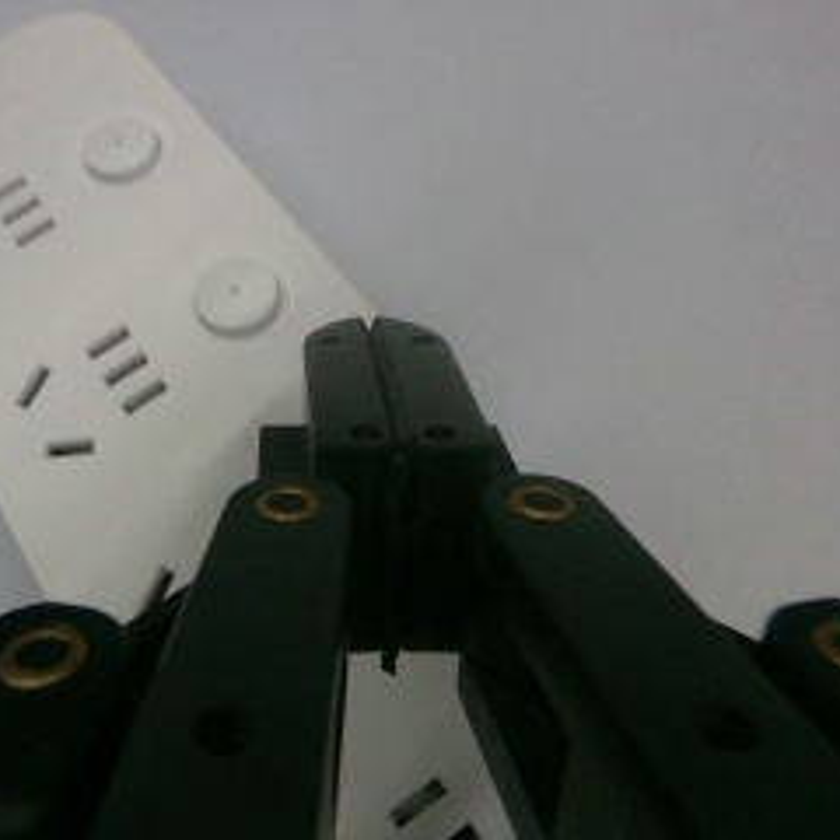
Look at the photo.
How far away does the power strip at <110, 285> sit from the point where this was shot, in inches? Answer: 5
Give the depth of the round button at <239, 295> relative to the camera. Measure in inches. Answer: 5
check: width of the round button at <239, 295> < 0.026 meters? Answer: Yes
